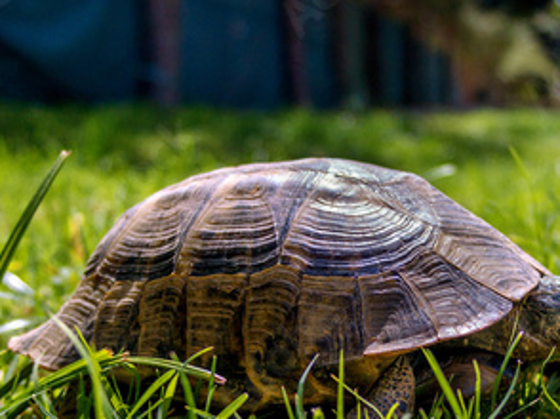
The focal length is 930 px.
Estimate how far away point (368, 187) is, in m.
0.36
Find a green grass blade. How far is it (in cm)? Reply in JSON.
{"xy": [2, 269], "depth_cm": 31.7}
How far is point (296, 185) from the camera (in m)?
0.36
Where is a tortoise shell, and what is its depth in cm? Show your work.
Location: (292, 277)
Opposite edges: (10, 341), (532, 258)
Span in the image = sqrt((532 - 10)^2 + (341 - 258)^2) = 529 px
Actual span: about 19.6 cm
Depth = focal length * actual span / span in the image = 930 * 19.6 / 529 = 34.5 cm
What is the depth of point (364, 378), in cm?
33.3
